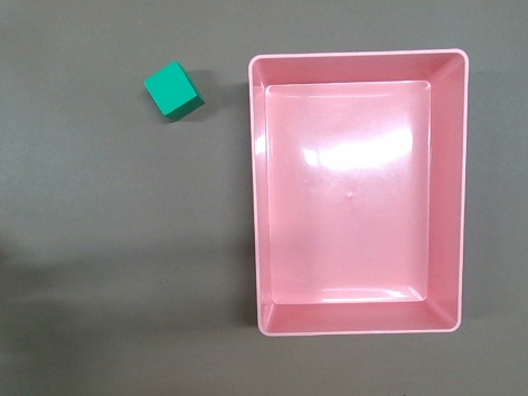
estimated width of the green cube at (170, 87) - 2.0 inches.
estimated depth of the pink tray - 22.6 inches.
